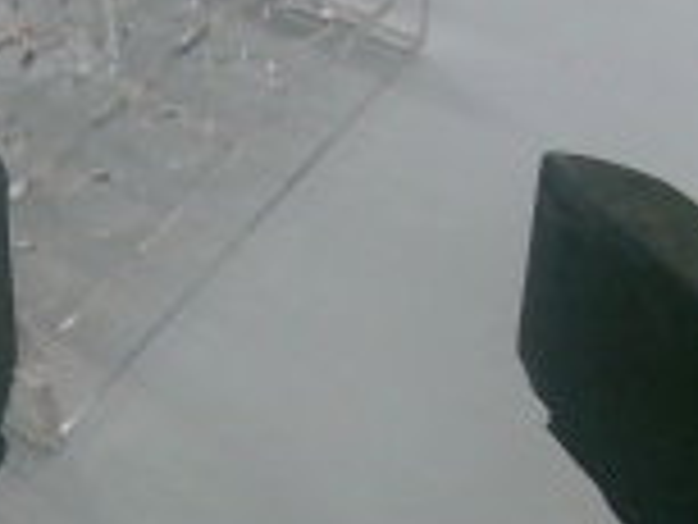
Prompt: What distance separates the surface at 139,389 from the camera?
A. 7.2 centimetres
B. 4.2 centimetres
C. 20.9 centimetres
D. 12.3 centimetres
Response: C.

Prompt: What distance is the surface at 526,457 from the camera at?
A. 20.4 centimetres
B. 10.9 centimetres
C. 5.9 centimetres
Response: A.

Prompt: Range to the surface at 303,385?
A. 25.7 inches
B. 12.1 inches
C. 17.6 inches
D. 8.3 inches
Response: D.

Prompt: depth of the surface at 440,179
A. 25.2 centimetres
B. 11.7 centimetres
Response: A.

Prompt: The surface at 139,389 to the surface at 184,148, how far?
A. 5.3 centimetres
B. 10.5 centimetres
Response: A.

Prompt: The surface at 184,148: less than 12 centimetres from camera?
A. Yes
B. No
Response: B.

